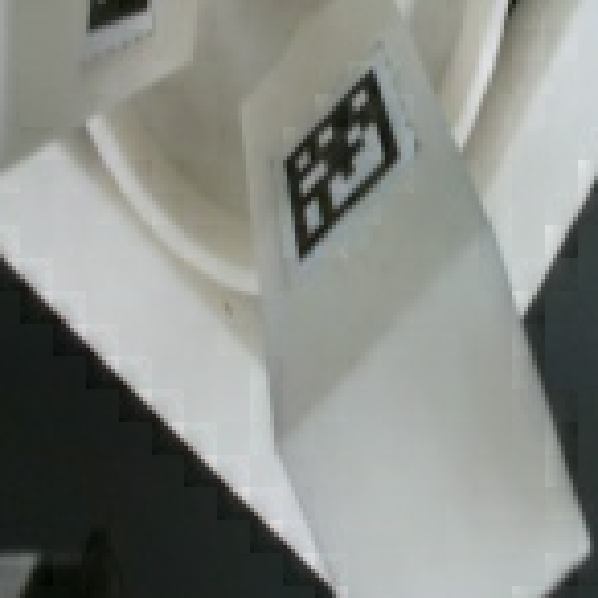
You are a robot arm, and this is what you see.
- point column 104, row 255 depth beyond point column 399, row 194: 0.052 meters.
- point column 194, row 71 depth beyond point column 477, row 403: 0.072 meters.
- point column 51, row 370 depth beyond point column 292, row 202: 0.074 meters.
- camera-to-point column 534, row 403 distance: 0.092 meters.
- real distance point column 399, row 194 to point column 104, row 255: 0.080 meters.
